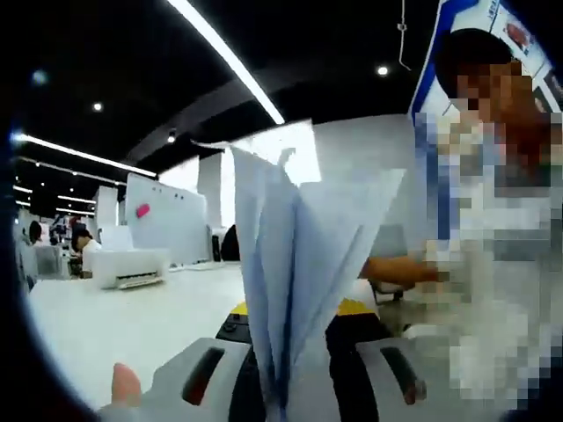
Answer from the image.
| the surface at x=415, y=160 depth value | 2.16m |
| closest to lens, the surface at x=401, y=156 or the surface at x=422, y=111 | the surface at x=422, y=111 |
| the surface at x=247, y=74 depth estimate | 1.59m |
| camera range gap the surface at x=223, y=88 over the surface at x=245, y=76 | 0.36m |
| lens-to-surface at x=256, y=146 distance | 3.14m |
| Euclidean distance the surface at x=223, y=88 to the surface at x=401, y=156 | 2.67m |
